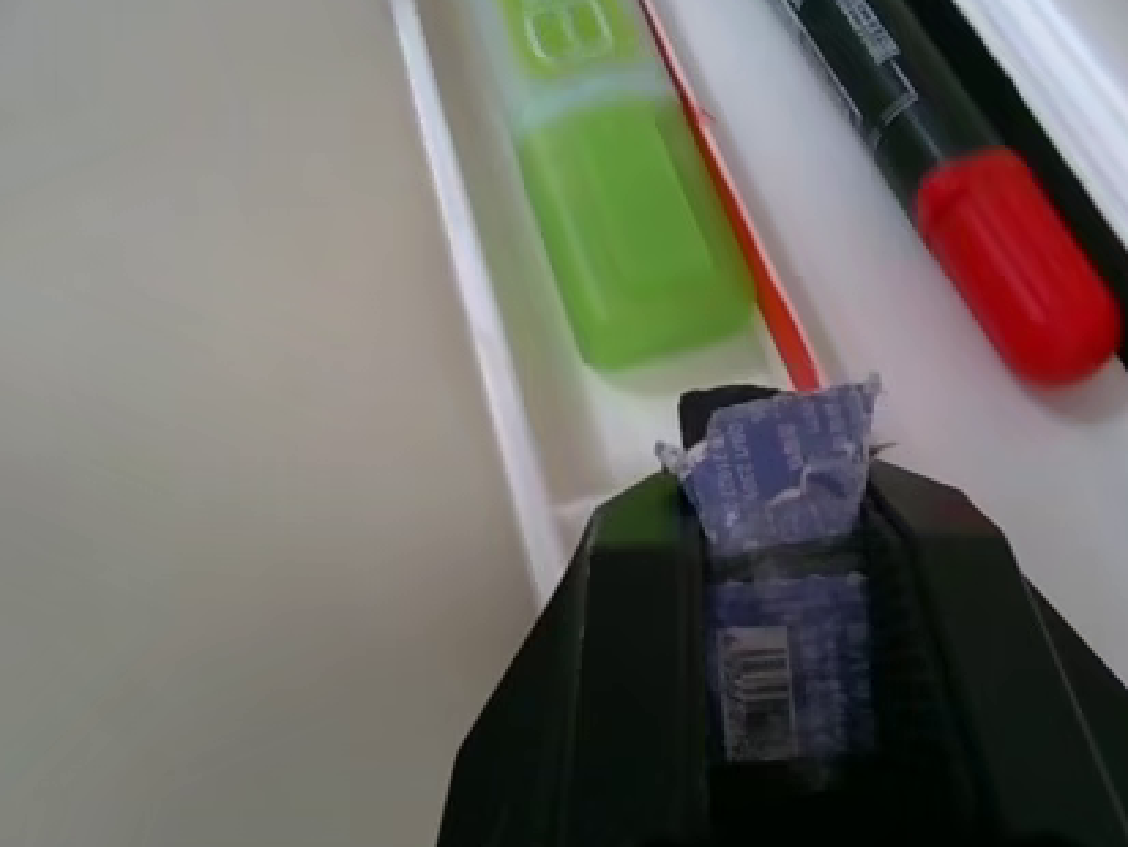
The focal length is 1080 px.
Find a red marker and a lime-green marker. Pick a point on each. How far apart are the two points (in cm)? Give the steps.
Red marker: pixel (987, 222), depth ≈ 15.3 cm
Lime-green marker: pixel (635, 236), depth ≈ 14.8 cm
Offset in the image plane ≈ 5.0 cm
Depth offset = 15.3 - 14.8 = 0.5 cm
Total distance = sqrt(offset in the image plane^2 + depth offset^2) = sqrt(5.0^2 + 0.5^2) = 5.0 cm
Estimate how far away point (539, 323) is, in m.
0.157
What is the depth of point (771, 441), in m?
0.083
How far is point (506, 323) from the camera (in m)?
0.157
